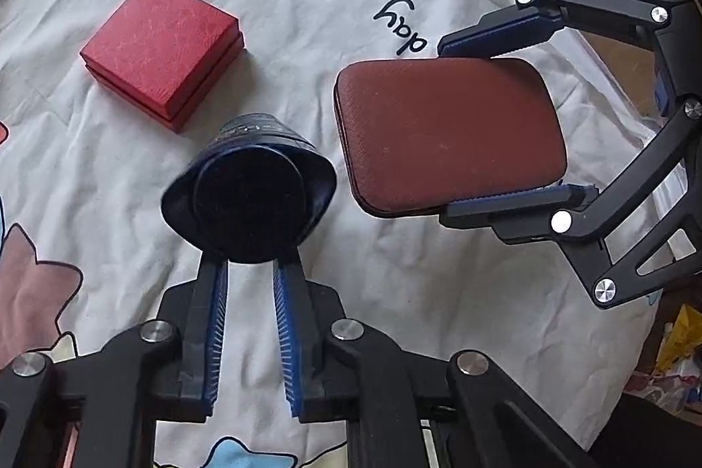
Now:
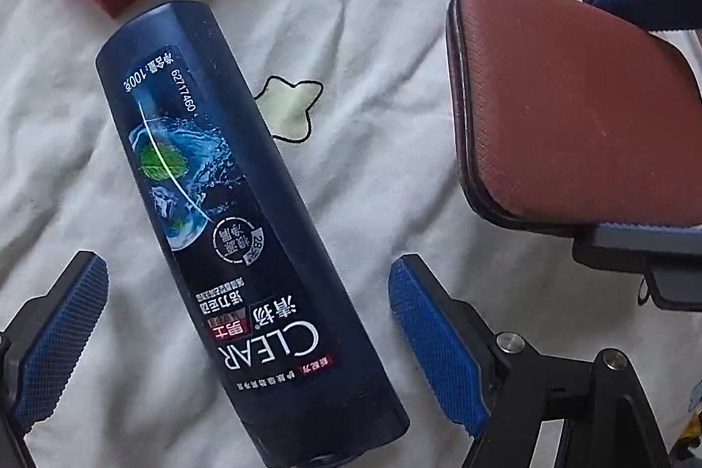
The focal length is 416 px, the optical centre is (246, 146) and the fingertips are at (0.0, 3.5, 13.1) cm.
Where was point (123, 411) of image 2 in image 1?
[247, 372]
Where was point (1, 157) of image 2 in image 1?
[126, 238]
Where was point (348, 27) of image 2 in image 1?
[325, 113]
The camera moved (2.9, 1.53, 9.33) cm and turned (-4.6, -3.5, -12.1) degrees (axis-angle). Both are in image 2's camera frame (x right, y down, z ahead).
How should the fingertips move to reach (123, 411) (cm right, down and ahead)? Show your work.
Match in image 1: (247, 372)
Lens distortion: too large to triangulate
Depth ≈ 11.1 cm
Right of the camera ≈ -4.0 cm
Down from the camera ≈ 8.6 cm
Offset = (right, down, depth) − fingertips = (-4.0, 8.6, 11.1) − (0.0, 3.5, 13.1) = (-4.0, 5.1, -2.0) cm
Between the fingers? no
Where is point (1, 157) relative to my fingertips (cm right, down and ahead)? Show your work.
Match in image 1: (126, 238)
Lens distortion: too large to triangulate
Depth ≈ 13.2 cm
Right of the camera ≈ -8.9 cm
Down from the camera ≈ 0.4 cm
Offset = (right, down, depth) − fingertips = (-8.9, 0.4, 13.2) − (0.0, 3.5, 13.1) = (-8.9, -3.1, 0.1) cm
Between the fingers? no
